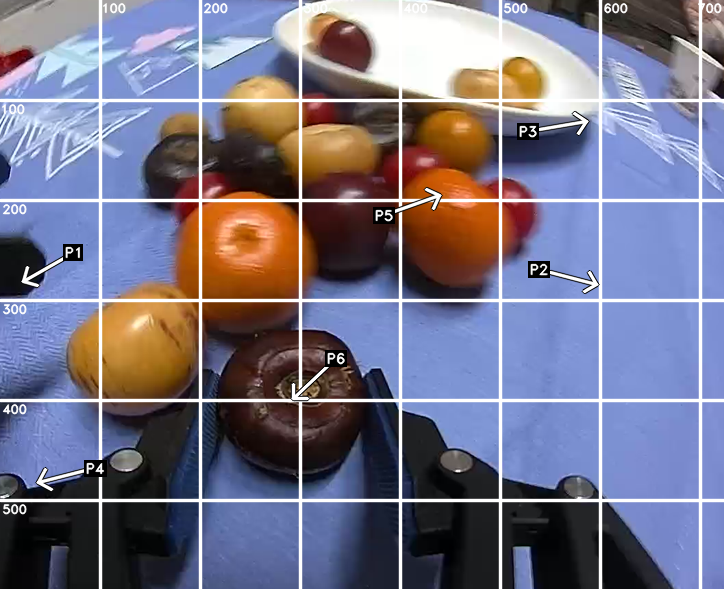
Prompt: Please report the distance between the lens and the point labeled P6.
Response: By my estimate, the point labeled P6 is 10.8 centimetres from the camera.

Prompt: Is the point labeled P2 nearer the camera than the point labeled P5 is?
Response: Nope

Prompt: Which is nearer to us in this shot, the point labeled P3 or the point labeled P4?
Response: The point labeled P3 and the point labeled P4 differ in depth, and the closer of them is the point labeled P4.

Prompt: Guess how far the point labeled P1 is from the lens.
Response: Measured from the camera, the point labeled P1 is 8.8 centimetres away.

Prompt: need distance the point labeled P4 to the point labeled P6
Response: The distance of the point labeled P4 from the point labeled P6 is about 9.2 centimetres.

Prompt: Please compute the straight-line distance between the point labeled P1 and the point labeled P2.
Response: Measured in 3D, the distance from the point labeled P1 to the point labeled P2 is 22.5 centimetres.

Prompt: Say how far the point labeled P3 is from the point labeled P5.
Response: Measured point to point, the point labeled P3 and the point labeled P5 are 24.1 centimetres apart.

